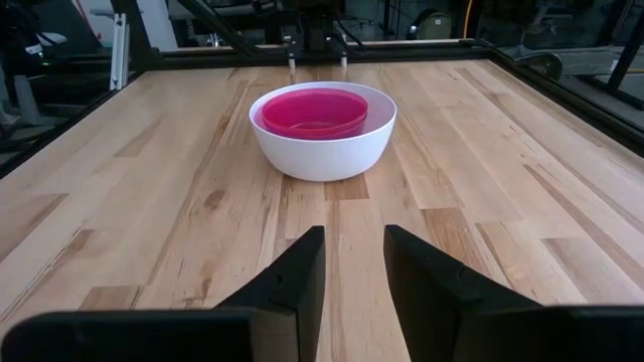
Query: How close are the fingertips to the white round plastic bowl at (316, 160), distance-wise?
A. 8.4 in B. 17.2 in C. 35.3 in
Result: A
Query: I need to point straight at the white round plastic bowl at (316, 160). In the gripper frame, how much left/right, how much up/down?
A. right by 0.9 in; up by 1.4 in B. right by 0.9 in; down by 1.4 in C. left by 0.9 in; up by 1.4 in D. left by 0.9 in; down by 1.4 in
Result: D
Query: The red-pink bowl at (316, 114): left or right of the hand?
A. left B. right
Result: A
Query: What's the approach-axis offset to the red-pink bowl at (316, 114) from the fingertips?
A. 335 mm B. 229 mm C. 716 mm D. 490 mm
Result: A
